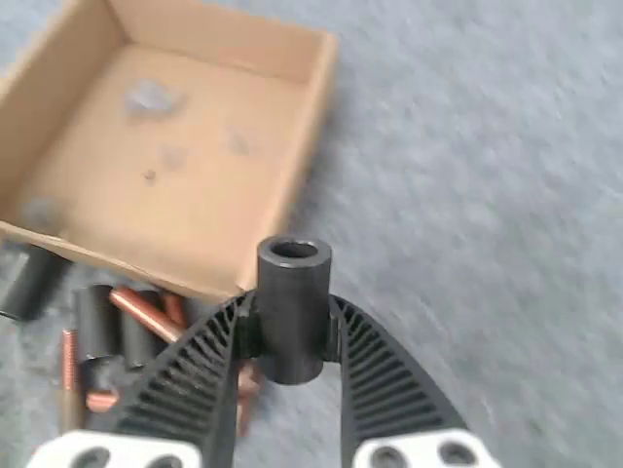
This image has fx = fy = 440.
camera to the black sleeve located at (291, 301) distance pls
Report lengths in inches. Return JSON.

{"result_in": 4.2}

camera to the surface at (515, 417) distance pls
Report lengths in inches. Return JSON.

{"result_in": 7.8}

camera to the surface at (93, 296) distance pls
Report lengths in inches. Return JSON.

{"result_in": 8.5}

